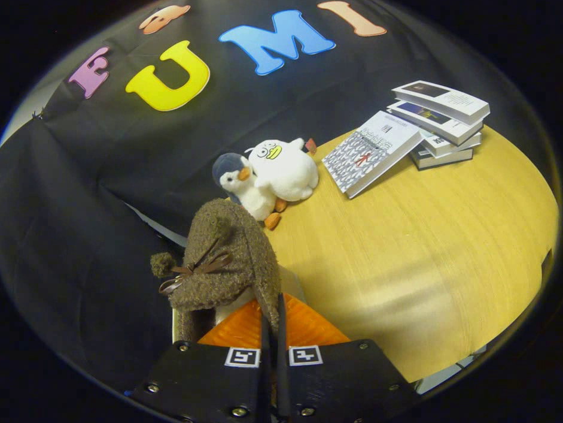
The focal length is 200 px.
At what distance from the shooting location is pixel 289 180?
0.465 m

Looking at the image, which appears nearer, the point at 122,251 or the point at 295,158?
the point at 295,158

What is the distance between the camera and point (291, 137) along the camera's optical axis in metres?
0.718

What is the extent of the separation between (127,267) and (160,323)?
0.317 m

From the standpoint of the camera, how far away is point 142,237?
0.756 meters

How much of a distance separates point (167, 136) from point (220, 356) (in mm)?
819

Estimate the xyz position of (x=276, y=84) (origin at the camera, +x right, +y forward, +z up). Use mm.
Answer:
(-13, 559, 517)

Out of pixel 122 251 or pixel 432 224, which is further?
pixel 122 251

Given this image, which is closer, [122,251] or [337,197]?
[337,197]

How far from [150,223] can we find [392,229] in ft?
3.433

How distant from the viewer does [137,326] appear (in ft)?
1.620

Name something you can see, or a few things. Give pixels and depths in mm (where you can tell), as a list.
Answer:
- small penguin [241, 184]: 454 mm
- round wooden table [423, 253]: 273 mm
- brown fuzzy shoe [229, 259]
- white duck [287, 168]: 454 mm

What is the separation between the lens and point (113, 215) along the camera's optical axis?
2.184 feet

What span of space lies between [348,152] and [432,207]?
26.1cm

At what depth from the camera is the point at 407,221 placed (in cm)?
32.6

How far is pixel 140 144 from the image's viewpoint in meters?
0.613

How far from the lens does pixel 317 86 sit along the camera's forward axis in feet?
1.875

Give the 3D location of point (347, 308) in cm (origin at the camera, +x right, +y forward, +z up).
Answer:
(11.9, 29.3, -19.5)
